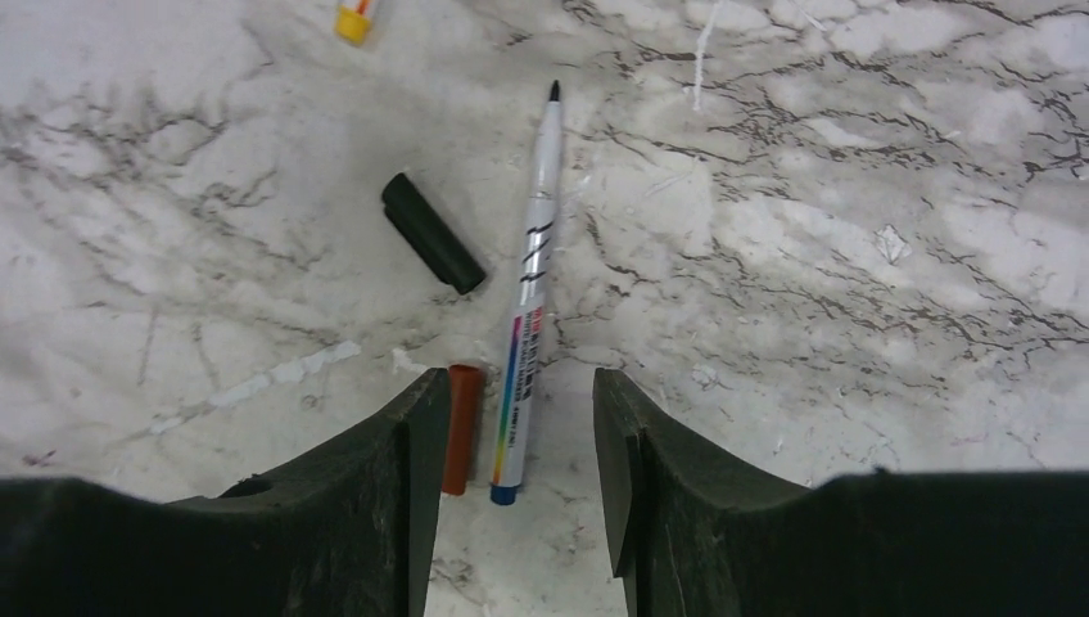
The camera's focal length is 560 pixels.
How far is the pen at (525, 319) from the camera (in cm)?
17.7
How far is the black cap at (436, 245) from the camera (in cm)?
17.1
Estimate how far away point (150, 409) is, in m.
0.204
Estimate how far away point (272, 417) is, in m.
0.198
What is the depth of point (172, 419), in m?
0.203
